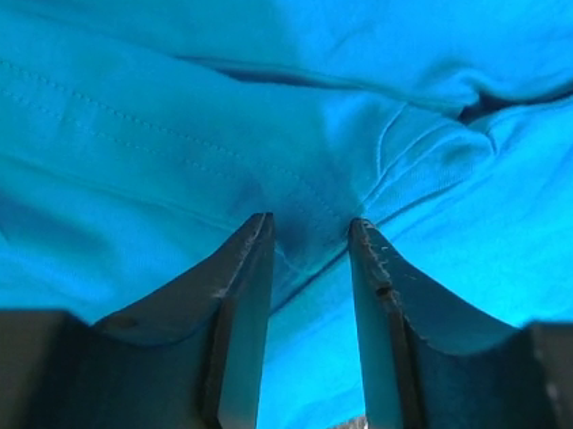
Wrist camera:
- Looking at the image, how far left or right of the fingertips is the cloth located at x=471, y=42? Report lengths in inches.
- Roughly 1.8 in right.
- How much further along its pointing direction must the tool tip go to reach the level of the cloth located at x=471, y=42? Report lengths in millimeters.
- The cloth located at x=471, y=42: 41 mm.
